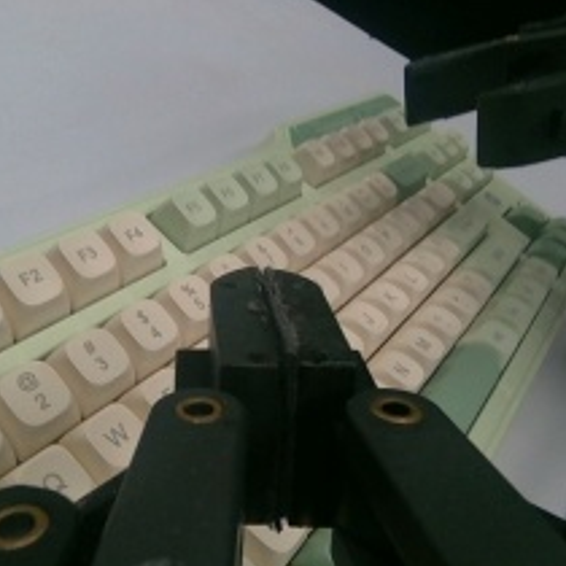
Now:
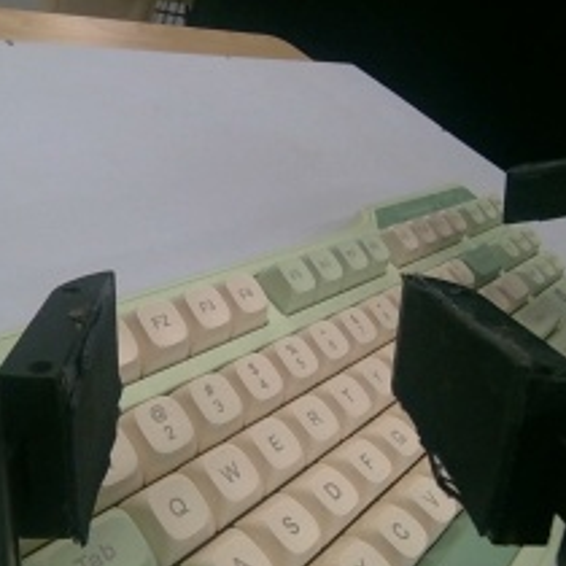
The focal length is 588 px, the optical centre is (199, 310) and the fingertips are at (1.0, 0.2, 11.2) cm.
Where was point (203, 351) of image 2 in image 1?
[88, 305]
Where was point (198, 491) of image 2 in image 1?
[76, 462]
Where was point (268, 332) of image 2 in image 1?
[165, 274]
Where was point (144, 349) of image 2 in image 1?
[11, 310]
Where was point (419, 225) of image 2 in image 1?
[335, 139]
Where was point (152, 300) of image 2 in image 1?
[20, 256]
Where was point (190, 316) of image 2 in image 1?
[66, 268]
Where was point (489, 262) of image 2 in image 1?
[413, 172]
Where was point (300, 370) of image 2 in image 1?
[199, 312]
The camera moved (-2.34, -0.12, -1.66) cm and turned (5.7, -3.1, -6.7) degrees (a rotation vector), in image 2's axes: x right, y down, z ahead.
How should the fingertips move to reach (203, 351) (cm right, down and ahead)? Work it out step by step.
Same point in image 1: (88, 305)
Lens distortion: small
Without the rotation = (88, 305) rotated by (-5.7, 3.1, 6.7) degrees = (118, 352)
Shift in x = 118 - 203 = -85 px
Pixels from centre = 118 - 199 = -81 px
Depth = (focal length * move right - pixels from centre * move ahead) / shift = (588 * (-2.34) - (-81) * (-1.66)) / (-85) = (-1375.92 - 134.46) / (-85) = -1510.38 / (-85) = 17.8 cm
Right of the camera = (x - centre x) * depth / focal length = (203 - 199) * 17.8 / 588 = 0.1 cm
Down from the camera = (y - centre y) * depth / focal length = (351 - 310) * 17.8 / 588 = 1.2 cm
Offset = (right, down, depth) - fingertips = (0.1, 1.2, 17.8) - (1.0, 0.2, 11.2) = (-0.9, 1.0, 6.6) cm
Between the fingers? no
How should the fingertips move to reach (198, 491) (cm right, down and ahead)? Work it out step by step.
Same point in image 1: (76, 462)
Lens distortion: small
Without the rotation = (76, 462) rotated by (-5.7, 3.1, 6.7) degrees = (85, 510)
Shift in x = 85 - 198 = -113 px
Pixels from centre = 85 - 199 = -114 px
Depth = (focal length * move right - pixels from centre * move ahead) / shift = (588 * (-2.34) - (-114) * (-1.66)) / (-113) = (-1375.92 - 189.24) / (-113) = -1565.16 / (-113) = 13.9 cm
Right of the camera = (x - centre x) * depth / focal length = (198 - 199) * 13.9 / 588 = 0.0 cm
Down from the camera = (y - centre y) * depth / focal length = (491 - 310) * 13.9 / 588 = 4.3 cm
Offset = (right, down, depth) - fingertips = (0.0, 4.3, 13.9) - (1.0, 0.2, 11.2) = (-1.0, 4.1, 2.7) cm
Between the fingers? no
